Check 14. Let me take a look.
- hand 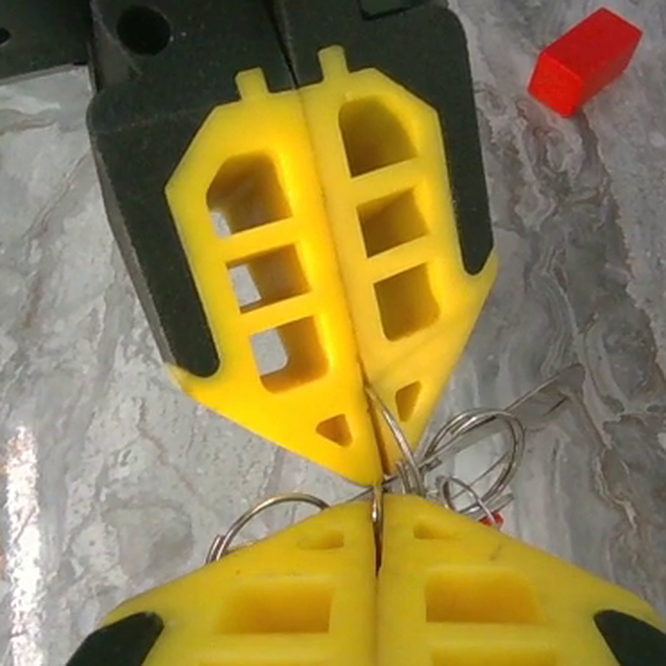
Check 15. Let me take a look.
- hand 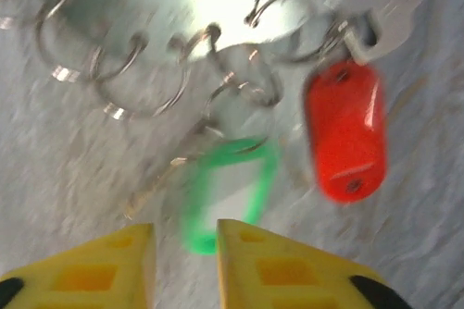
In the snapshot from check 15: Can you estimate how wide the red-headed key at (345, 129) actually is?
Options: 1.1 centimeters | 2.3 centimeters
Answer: 2.3 centimeters
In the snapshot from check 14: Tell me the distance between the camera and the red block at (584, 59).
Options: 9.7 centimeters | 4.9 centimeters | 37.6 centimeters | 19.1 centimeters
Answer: 37.6 centimeters
